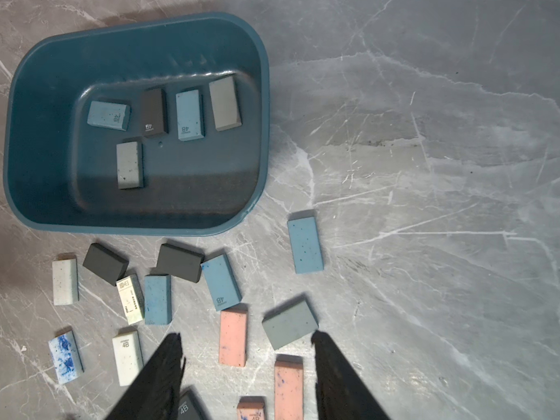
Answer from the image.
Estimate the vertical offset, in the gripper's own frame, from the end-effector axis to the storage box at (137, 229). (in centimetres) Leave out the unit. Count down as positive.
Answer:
3.2
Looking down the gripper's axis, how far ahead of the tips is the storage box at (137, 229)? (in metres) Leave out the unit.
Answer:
0.116
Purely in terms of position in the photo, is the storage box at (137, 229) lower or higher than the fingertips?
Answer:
higher
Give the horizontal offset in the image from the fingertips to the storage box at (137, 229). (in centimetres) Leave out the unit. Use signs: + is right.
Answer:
-8.8
